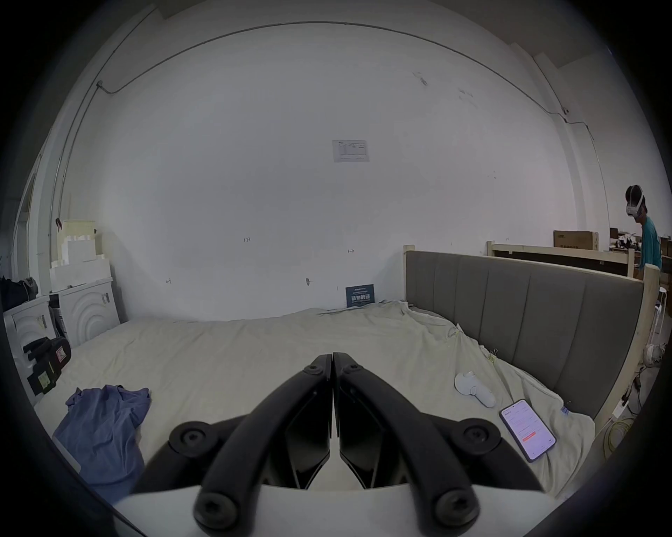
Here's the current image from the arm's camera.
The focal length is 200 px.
I want to know how far point x=222, y=387 is from the camera. Give it in centimeters. Number only.
45.6
Which one is deeper in the image, point x=291, y=395 or point x=245, y=151?
point x=245, y=151
Point x=278, y=287 to point x=245, y=151, how far in centimeters? Number only.
88.4
Say how far point x=291, y=395 is from point x=222, y=387. Give it in centimeters. Number only.
58.6
